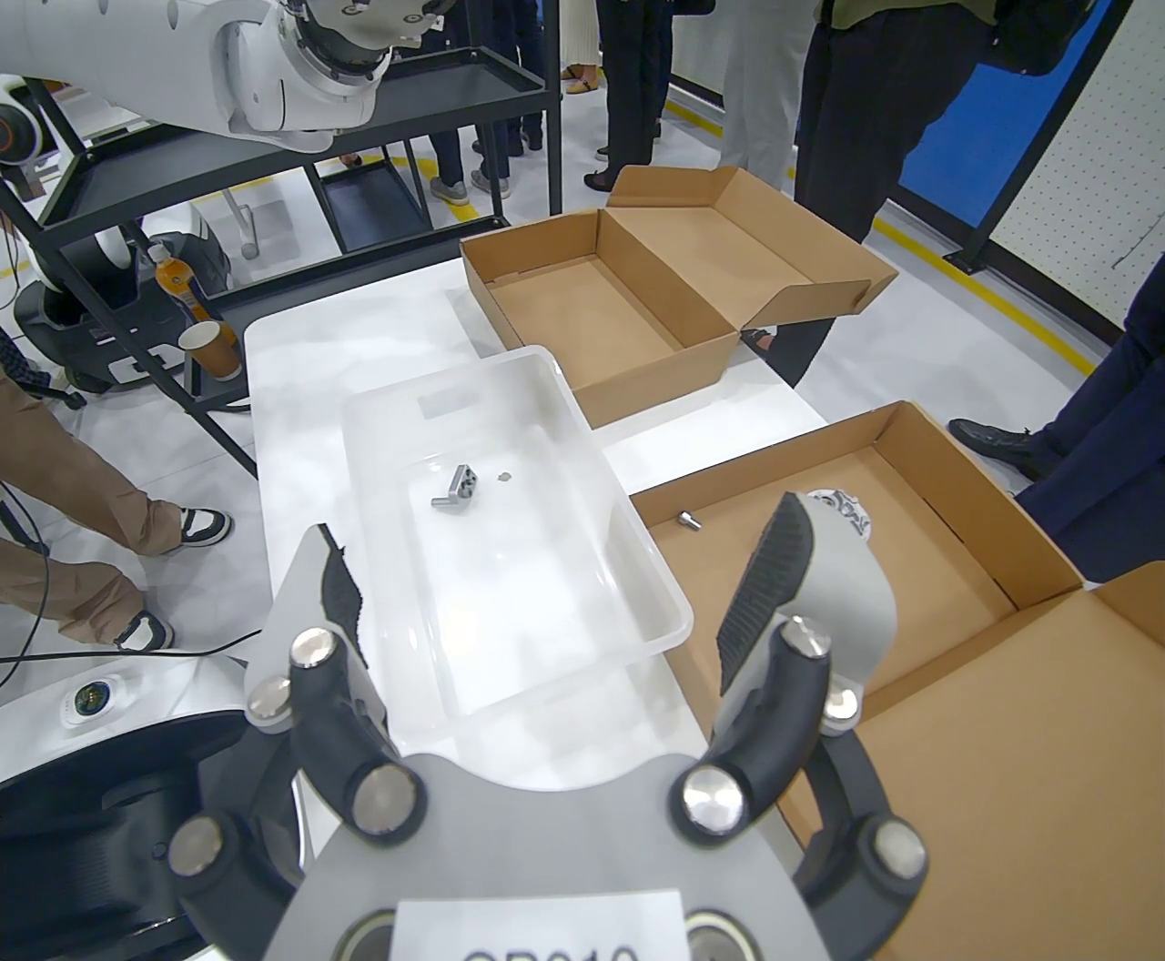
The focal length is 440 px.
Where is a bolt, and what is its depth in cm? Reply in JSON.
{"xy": [688, 520], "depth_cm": 42.1}
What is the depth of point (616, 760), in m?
0.32
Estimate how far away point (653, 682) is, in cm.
35.1
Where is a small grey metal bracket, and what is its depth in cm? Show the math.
Location: (454, 487)
Opposite edges: (444, 510), (473, 471)
Size in the image = √((473 - 444)² + (510 - 471)²) = 49 px
Actual size ≈ 4.7 cm
Depth = focal length · actual size / size in the image = 440 · 4.7 / 49 = 42.2 cm
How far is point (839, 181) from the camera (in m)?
0.78
